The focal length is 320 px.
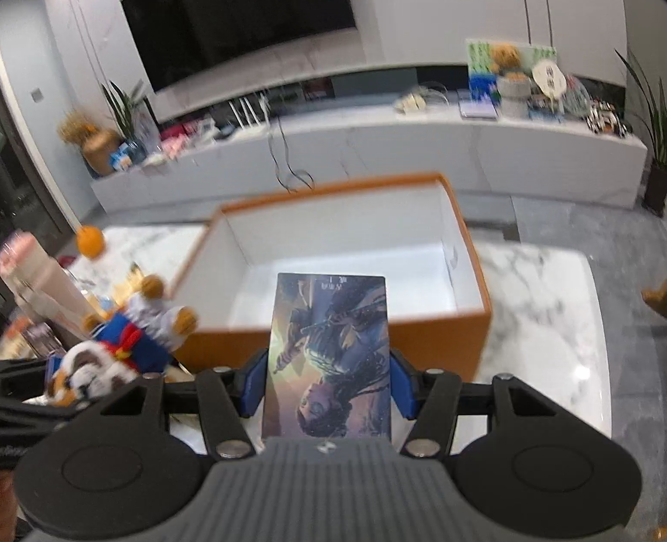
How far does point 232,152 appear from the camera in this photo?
4.668ft

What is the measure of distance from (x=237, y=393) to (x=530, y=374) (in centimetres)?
28.4

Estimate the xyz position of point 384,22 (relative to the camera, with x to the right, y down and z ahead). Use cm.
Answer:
(21.0, -104.2, 103.1)

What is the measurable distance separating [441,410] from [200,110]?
1.846 meters

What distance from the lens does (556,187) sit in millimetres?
1134

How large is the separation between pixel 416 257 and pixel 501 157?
1041 millimetres

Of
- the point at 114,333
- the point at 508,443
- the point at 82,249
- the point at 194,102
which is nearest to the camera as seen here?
the point at 508,443

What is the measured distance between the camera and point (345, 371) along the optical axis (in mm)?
112

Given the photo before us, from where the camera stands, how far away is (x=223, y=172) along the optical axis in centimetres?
151.3

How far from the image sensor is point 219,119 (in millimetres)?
1502

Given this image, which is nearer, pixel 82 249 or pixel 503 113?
pixel 82 249

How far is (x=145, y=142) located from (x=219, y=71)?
28.27 inches

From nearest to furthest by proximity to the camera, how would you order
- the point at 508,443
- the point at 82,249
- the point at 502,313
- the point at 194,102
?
the point at 508,443 → the point at 502,313 → the point at 82,249 → the point at 194,102

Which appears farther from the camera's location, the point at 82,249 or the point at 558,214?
the point at 558,214

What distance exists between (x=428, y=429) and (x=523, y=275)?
358 mm

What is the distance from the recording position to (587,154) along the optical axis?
38.56 inches

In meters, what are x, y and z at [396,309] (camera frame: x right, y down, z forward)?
(0.073, 0.045, 0.367)

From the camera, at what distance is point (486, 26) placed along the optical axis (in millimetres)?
921

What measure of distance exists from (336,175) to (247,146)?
442 millimetres

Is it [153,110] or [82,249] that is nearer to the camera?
[82,249]

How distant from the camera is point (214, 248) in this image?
38.7cm

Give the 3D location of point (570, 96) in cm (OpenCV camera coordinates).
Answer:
(101.5, -76.2, 94.0)

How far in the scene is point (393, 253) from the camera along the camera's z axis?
429 mm
